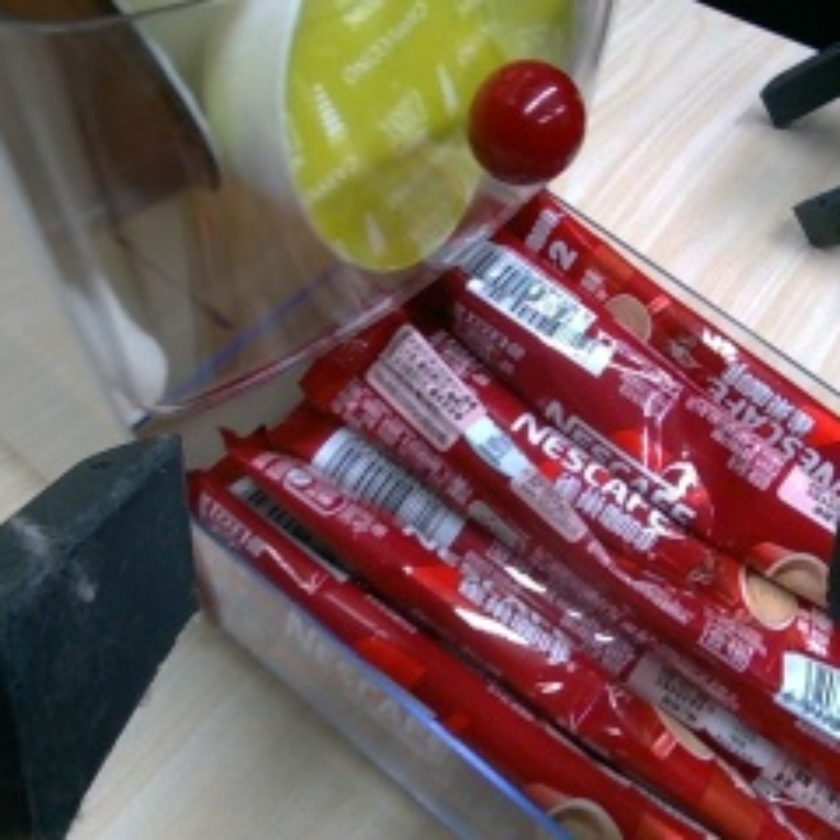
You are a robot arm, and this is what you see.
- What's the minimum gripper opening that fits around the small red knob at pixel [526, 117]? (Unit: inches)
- The true width of the small red knob at pixel [526, 117] is 0.7in.
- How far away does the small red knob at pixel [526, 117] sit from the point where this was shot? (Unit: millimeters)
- The small red knob at pixel [526, 117] appears at a camera distance of 108mm.
